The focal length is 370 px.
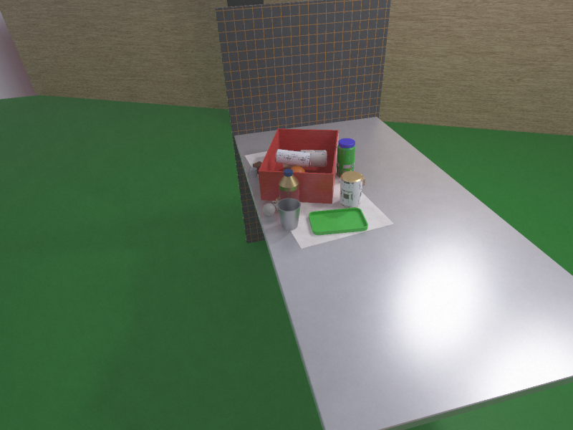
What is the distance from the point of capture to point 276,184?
51.99 inches

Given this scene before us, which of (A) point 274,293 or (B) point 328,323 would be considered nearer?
(B) point 328,323

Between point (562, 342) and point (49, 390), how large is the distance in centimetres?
180.1

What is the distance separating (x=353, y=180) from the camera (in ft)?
4.069

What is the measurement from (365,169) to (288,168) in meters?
0.317

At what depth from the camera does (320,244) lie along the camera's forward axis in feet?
3.777

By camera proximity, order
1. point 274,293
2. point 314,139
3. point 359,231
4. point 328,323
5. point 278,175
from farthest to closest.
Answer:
point 274,293
point 314,139
point 278,175
point 359,231
point 328,323

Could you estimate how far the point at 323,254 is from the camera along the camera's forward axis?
3.659ft

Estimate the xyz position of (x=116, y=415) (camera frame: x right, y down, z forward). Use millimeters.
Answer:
(-659, 776, 1447)

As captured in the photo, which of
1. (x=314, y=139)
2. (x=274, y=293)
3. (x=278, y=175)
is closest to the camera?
(x=278, y=175)

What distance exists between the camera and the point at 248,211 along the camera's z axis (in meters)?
2.142

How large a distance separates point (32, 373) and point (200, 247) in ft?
3.254

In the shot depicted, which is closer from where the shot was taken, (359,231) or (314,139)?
(359,231)

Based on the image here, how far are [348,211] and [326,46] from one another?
2.930ft

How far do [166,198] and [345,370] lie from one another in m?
2.216

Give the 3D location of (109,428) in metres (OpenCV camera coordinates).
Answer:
(-0.669, 0.804, 1.408)

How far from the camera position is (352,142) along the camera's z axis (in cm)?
140.0

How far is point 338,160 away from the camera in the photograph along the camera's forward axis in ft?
4.722

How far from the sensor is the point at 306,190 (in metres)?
1.315

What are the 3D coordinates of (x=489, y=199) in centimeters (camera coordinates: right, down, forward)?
(138.3, -10.5, 254.4)

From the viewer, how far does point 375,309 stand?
3.076ft

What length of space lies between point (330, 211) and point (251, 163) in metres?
0.497

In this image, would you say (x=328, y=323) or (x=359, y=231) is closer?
(x=328, y=323)
